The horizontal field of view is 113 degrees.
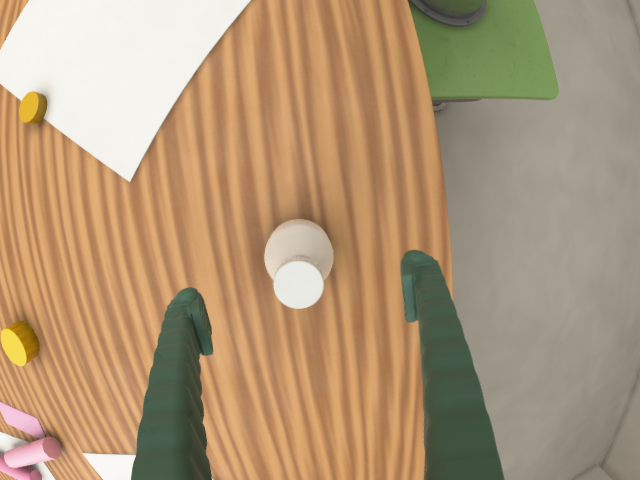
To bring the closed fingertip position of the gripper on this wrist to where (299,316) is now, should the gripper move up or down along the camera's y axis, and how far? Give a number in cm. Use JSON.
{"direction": "down", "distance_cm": 4.2}

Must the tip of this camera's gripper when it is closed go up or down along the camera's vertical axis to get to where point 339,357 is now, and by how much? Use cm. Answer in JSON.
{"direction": "down", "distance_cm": 9.4}

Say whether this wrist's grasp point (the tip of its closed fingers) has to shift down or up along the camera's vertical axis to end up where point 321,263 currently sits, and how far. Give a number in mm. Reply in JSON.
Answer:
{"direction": "up", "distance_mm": 22}

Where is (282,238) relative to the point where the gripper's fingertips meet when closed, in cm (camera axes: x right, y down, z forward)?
(-2.0, -4.2, 4.1)

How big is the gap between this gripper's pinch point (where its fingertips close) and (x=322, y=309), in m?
0.120

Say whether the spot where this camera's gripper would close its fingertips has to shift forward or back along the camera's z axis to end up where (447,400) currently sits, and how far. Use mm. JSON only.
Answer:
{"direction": "back", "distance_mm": 150}

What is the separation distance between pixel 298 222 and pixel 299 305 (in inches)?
3.86

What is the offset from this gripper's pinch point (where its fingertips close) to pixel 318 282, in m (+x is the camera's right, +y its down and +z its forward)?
(0.011, -0.012, -0.016)

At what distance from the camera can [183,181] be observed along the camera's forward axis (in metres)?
0.312

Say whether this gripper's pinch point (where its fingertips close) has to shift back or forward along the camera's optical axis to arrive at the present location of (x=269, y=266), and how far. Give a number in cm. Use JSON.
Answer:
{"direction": "forward", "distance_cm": 4.5}

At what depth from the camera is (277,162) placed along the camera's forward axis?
1.035 feet

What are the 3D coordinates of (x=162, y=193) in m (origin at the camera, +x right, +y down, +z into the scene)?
(-0.166, -0.049, 0.313)

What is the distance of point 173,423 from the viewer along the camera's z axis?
84mm

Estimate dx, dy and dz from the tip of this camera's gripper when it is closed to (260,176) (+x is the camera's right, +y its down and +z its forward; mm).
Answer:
(-48, -104, 87)

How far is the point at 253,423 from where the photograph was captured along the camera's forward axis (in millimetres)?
367

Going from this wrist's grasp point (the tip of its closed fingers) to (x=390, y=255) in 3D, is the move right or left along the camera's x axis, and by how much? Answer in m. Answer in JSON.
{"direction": "right", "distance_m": 0.087}

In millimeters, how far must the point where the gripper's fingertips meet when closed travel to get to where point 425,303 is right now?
102

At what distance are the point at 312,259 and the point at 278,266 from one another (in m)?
0.024

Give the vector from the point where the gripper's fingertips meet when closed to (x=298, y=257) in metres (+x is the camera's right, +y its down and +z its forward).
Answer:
(-0.003, -0.029, -0.010)
